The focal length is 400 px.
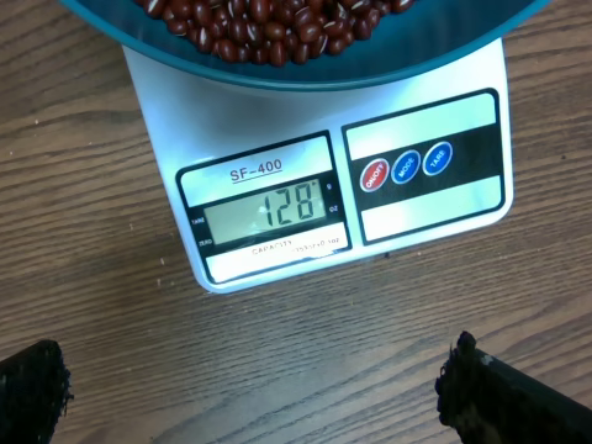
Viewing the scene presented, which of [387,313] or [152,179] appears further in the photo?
[387,313]

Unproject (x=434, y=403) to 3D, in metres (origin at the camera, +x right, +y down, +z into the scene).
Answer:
(0.076, 0.101, 0.227)

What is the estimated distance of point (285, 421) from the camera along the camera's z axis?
0.717ft

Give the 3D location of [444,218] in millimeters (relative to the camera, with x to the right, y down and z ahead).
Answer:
(69, -1, 192)

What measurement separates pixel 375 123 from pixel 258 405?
156mm

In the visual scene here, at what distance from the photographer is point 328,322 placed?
0.211 meters

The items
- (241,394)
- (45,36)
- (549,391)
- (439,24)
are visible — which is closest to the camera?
(549,391)

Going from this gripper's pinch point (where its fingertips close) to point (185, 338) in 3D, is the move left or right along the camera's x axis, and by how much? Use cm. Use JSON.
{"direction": "left", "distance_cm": 4.9}

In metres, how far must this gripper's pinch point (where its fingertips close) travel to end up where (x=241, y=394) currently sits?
0.133

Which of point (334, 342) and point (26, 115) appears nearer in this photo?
point (26, 115)

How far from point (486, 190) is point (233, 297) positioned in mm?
131

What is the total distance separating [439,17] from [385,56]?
23mm

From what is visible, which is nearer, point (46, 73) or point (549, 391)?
point (549, 391)

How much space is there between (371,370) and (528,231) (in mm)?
109

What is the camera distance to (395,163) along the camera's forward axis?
0.181 meters

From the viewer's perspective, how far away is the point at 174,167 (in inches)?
6.61

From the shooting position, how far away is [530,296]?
22.1 cm

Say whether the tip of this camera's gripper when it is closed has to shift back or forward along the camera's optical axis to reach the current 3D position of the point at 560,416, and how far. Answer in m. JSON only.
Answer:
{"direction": "back", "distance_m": 0.028}

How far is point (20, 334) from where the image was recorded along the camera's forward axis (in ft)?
0.634

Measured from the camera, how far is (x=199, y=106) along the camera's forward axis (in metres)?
0.164

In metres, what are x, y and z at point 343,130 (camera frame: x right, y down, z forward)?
(0.020, -0.039, 0.173)

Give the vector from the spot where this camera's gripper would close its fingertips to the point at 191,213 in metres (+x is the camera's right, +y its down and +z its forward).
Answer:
(-0.037, -0.038, 0.080)

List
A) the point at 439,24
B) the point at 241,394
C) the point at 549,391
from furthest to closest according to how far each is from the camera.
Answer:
the point at 241,394 → the point at 439,24 → the point at 549,391

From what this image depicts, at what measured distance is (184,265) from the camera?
197 millimetres

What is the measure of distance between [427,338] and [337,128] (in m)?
0.124

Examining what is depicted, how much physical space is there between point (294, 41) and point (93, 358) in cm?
18.1

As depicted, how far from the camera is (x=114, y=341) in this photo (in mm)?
200
